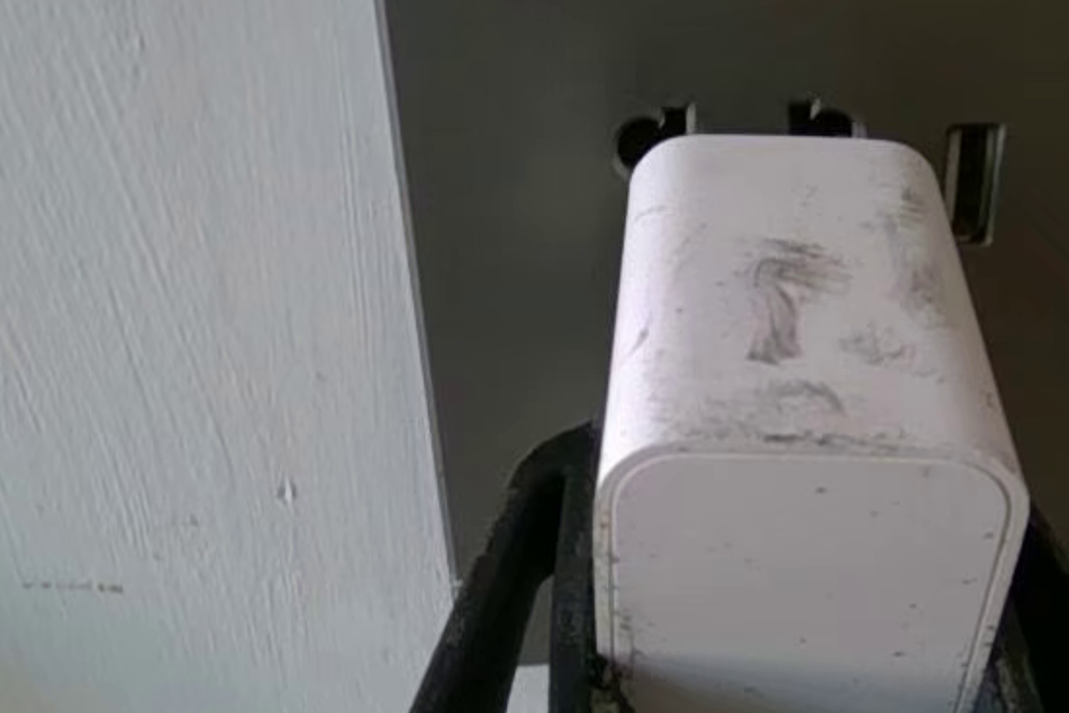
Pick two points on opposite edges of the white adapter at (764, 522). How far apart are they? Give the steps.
True size ≈ 3.0 cm
Edges: (596, 513), (1021, 538)
Size in pixels = √((1021 - 596)² + (538 - 513)²) = 426 px
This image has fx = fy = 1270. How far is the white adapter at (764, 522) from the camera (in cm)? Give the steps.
Depth = focal length × true size / size in pixels = 1270 × 3.0 / 426 = 8.9 cm
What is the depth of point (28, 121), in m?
0.13
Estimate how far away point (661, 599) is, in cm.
9.4
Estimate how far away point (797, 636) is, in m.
0.10
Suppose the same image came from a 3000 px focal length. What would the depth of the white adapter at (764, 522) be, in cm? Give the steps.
Depth = focal length × true size / size in pixels = 3000 × 3.0 / 426 = 21.1 cm
